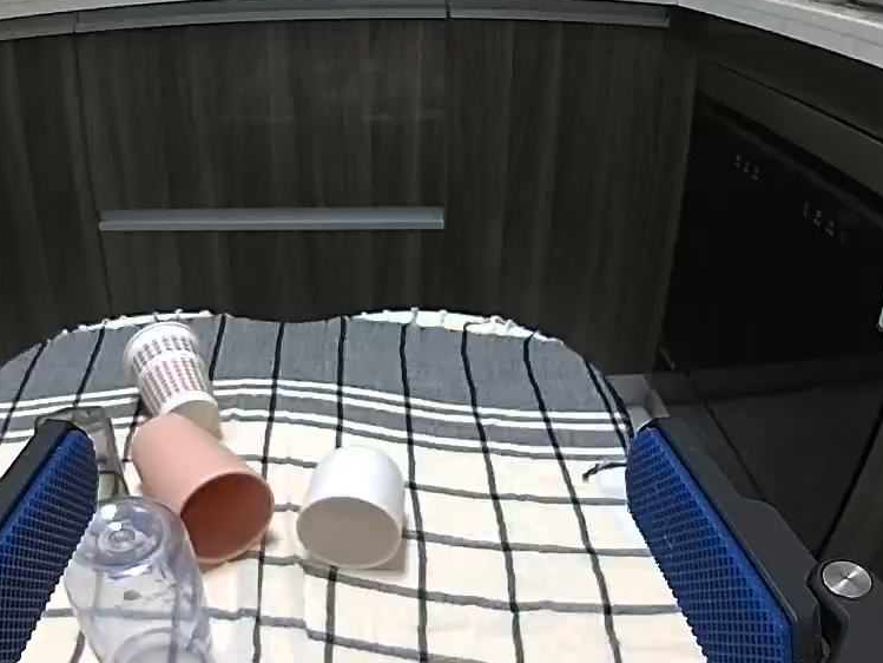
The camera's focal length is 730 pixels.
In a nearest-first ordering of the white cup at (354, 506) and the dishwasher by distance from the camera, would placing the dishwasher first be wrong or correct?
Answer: wrong
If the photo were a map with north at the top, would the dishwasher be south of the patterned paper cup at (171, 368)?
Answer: no
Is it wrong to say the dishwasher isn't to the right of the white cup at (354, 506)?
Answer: yes
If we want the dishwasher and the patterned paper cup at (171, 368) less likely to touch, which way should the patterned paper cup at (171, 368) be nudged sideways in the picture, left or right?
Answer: left
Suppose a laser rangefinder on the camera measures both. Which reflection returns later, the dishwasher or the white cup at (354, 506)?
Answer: the dishwasher
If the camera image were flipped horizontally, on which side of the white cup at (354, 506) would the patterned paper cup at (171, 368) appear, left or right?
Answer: right
